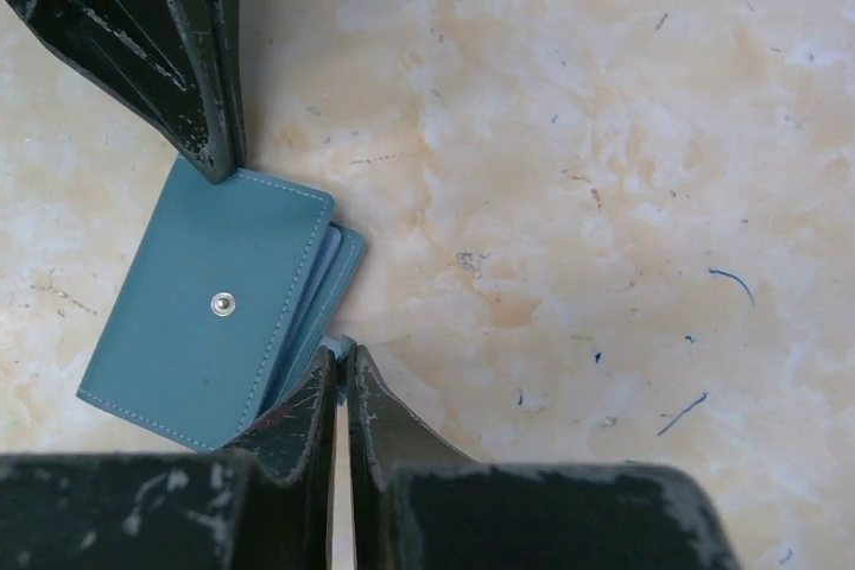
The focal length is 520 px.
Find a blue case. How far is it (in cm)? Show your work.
Position in the image: (192, 368)
Edges: (170, 438), (281, 180)
Size in pixels = √((281 − 170)² + (438 − 180)²) = 281 px
Actual size ≈ 10.5 cm
Depth = focal length × actual size ÷ size in pixels = 520 × 10.5 ÷ 281 = 19.4 cm
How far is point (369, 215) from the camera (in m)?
0.208
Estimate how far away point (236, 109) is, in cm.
18.7
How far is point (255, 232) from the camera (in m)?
0.193
